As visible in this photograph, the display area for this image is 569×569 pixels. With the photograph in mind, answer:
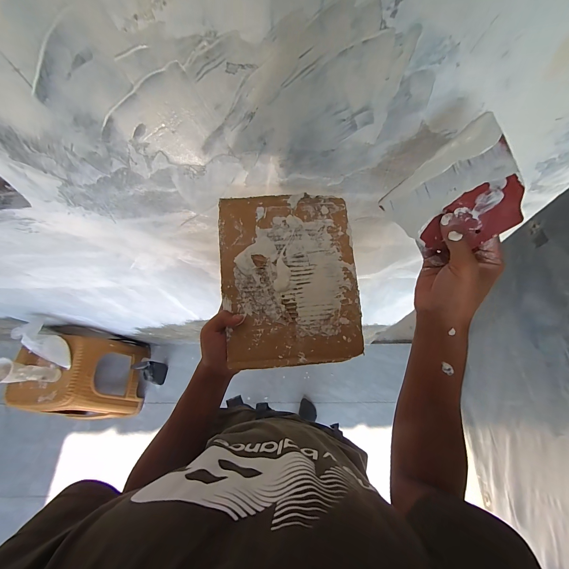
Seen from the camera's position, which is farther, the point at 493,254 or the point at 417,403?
the point at 417,403

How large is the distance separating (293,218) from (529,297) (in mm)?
756

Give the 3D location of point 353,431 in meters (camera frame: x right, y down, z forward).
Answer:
(0.328, 0.696, 1.283)

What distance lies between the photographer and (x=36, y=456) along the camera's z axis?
1356mm

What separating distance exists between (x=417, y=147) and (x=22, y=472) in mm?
2061

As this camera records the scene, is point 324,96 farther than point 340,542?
Yes

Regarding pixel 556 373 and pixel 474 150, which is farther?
pixel 556 373

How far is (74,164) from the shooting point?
38.7cm

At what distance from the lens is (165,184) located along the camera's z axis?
423 millimetres

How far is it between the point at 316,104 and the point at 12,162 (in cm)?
42.8

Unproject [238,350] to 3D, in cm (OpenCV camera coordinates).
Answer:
(-6.3, 9.1, 37.2)

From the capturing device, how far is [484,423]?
3.590 ft

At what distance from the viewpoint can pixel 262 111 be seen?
1.050 feet

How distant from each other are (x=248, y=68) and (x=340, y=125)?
0.124 metres

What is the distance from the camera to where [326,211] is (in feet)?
1.325

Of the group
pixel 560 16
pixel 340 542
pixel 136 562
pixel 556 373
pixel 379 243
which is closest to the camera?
pixel 136 562

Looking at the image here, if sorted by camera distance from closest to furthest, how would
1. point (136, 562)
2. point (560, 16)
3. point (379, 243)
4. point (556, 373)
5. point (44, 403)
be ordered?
point (136, 562)
point (560, 16)
point (379, 243)
point (556, 373)
point (44, 403)

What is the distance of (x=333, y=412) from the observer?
1364 mm

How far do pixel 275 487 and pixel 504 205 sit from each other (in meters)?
0.363

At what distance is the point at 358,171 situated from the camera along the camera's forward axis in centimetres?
40.0

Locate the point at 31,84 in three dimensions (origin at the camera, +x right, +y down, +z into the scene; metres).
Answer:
(-0.274, -0.216, 0.294)

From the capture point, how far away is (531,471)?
2.804 ft

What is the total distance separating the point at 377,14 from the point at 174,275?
645 mm
